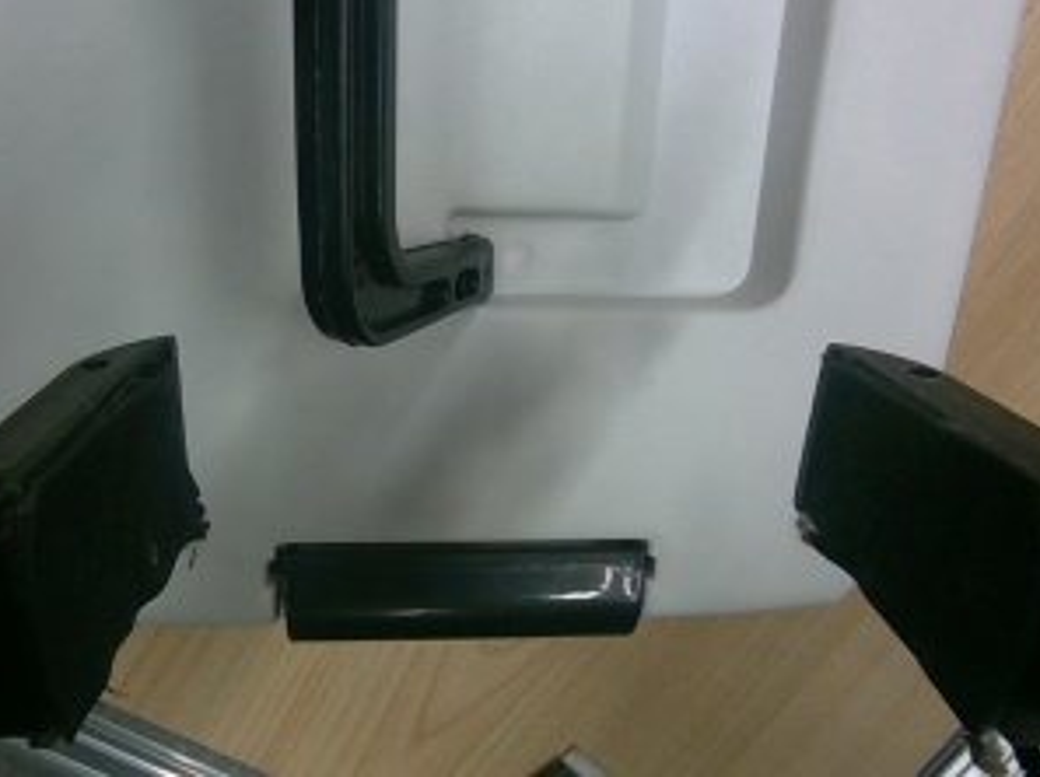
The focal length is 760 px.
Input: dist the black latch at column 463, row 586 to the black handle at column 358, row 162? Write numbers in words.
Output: Nine centimetres
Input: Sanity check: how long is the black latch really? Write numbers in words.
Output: Seven centimetres
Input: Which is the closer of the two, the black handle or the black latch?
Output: The black handle
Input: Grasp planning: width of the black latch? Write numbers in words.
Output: Two centimetres
